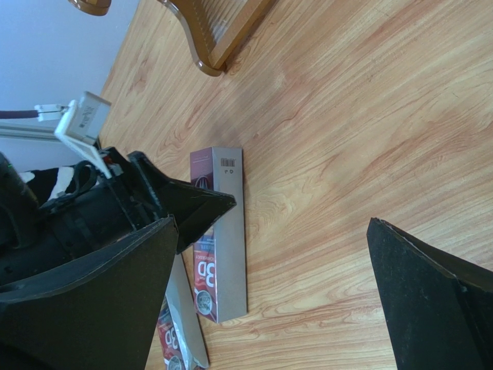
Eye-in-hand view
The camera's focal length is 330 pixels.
how far ahead of the gripper tips is the red toothpaste box located at (215, 162) along its axis
[centimetres] Just the number.

17.0

What's the lateral misalignment of the red toothpaste box located at (215, 162) relative to the jaws? [centimetres] Just the number. Use signs: + is right.

-6.2

